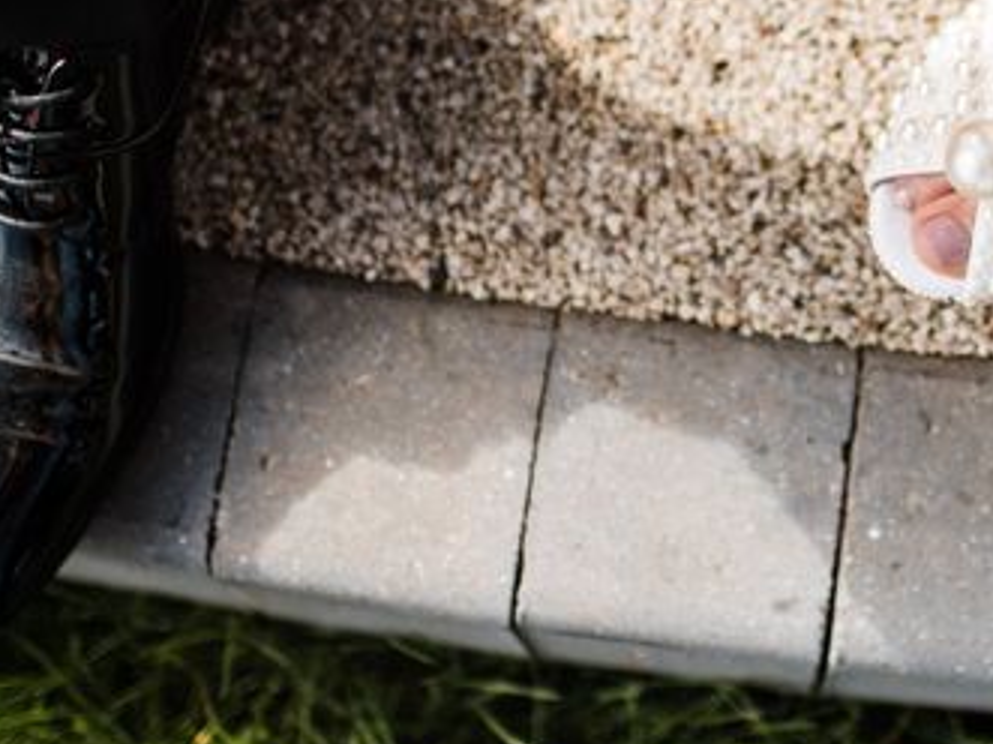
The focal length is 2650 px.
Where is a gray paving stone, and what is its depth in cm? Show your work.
Location: (382, 460)
Endpoints: (376, 631), (388, 289)
Apparent span = sqrt((388 - 376)^2 + (631 - 289)^2) = 342 px
Real span ≈ 11.4 cm
Depth = focal length * real span / apparent span = 2650 * 11.4 / 342 = 88.3 cm
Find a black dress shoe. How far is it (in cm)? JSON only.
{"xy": [43, 265], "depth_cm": 83.7}
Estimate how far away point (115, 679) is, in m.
0.941
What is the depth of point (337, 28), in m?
0.924
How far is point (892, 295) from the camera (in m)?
0.907
